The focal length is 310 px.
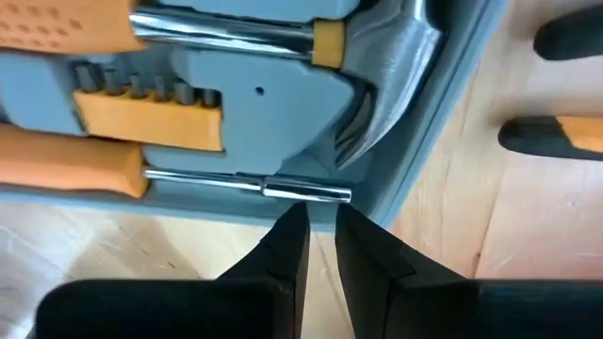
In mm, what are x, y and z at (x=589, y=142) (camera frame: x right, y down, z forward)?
(103, -10, 109)

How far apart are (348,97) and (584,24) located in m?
0.073

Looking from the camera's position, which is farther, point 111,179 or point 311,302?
point 311,302

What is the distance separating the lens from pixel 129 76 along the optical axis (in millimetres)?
96

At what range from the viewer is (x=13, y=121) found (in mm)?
103

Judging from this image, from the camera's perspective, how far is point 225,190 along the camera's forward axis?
0.411 feet

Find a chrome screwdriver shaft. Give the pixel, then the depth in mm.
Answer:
[247,184], 120 mm

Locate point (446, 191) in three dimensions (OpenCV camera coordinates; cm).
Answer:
(7.1, 1.0, 15.0)

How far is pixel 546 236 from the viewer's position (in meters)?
0.170

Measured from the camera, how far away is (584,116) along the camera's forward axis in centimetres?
11.8

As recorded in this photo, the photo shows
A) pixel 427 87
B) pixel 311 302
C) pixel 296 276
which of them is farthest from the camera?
pixel 311 302

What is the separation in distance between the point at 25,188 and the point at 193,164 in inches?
2.95

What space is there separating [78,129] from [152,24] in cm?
5.2

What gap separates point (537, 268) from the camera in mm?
192

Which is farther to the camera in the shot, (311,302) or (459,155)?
(311,302)

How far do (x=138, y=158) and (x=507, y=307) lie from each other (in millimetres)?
118

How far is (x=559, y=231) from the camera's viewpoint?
0.166 meters

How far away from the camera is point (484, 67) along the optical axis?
0.107 meters
